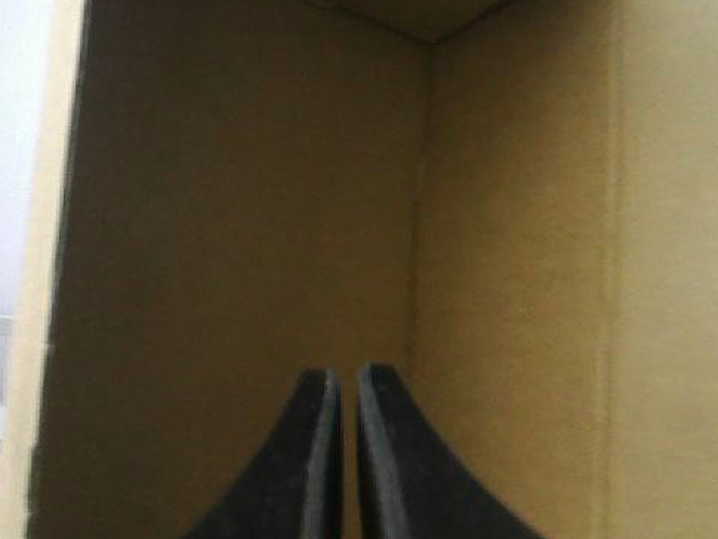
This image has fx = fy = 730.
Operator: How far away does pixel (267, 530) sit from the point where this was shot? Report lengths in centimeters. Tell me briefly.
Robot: The camera is separated from pixel (267, 530) by 7.4 cm.
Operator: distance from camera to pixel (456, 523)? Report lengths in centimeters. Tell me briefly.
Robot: The depth at pixel (456, 523) is 7.5 cm.
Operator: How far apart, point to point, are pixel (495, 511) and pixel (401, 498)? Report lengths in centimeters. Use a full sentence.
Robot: The vector from pixel (495, 511) to pixel (401, 498) has a length of 1.0 cm.
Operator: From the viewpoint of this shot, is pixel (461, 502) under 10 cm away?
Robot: yes
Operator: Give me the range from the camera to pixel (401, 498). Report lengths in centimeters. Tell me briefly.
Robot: Pixel (401, 498) has a depth from the camera of 8.0 cm.
